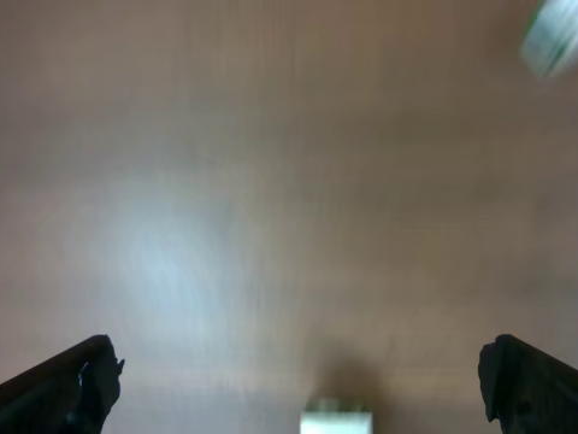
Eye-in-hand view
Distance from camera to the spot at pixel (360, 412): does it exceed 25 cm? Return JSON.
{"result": false}
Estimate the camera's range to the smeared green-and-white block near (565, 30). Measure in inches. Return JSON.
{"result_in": 7.8}
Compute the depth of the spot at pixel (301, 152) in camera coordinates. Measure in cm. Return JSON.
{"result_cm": 23.4}
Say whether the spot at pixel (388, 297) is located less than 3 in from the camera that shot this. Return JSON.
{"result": false}
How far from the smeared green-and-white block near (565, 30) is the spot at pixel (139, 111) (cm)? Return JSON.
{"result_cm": 25.4}
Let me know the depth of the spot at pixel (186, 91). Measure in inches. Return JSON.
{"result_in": 10.2}
